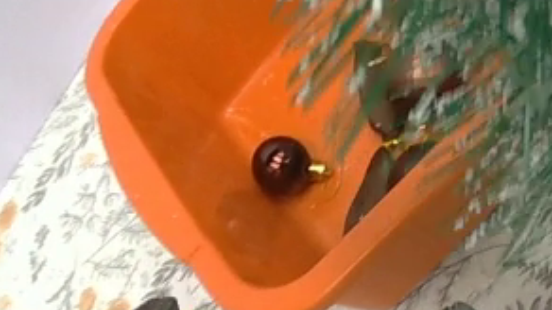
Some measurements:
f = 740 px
Q: If the robot picked up the orange tray seen at (189,63), which horizontal direction would it need to carry it to reach the dark red bauble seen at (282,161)?
A: right
Q: From the orange tray seen at (189,63), which vertical direction in the image leads to the dark red bauble? Say up or down.
A: down
Q: Is the dark red bauble too wide for fingers limited to a 0.7 in opening?
A: yes
